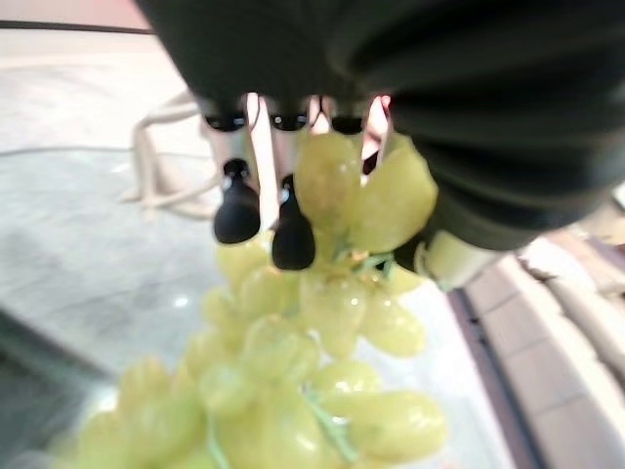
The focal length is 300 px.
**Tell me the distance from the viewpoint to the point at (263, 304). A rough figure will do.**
Looking through the camera, the point at (263, 304) is about 12 centimeters away.

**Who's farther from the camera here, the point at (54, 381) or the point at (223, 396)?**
Between the point at (54, 381) and the point at (223, 396), the object deeper in the scene is the point at (54, 381).

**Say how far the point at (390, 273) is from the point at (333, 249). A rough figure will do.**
Taking depth into account, the point at (390, 273) and the point at (333, 249) are 2 centimeters apart.

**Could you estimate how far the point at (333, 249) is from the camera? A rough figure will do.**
The point at (333, 249) appears at a camera distance of 11 centimeters.

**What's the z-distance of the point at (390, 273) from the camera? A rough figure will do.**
The range from the camera to the point at (390, 273) is 11 centimeters.

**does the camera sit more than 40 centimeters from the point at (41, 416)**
no

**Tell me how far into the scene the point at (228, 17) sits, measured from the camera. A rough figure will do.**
The distance between the lens and the point at (228, 17) is 5 centimeters.

